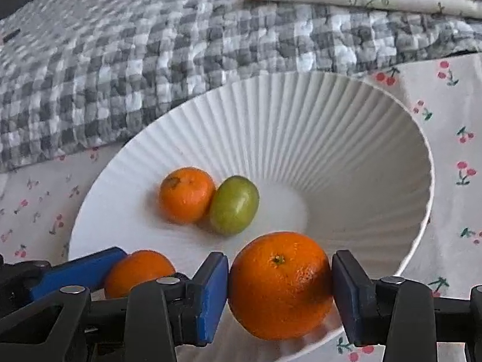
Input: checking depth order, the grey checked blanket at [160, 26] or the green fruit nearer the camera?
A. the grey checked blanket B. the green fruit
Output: B
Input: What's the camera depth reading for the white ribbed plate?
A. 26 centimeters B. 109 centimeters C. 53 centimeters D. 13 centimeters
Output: A
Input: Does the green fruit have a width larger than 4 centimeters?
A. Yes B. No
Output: B
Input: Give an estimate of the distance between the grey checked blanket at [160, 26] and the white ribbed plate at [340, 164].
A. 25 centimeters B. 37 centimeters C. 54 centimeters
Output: A
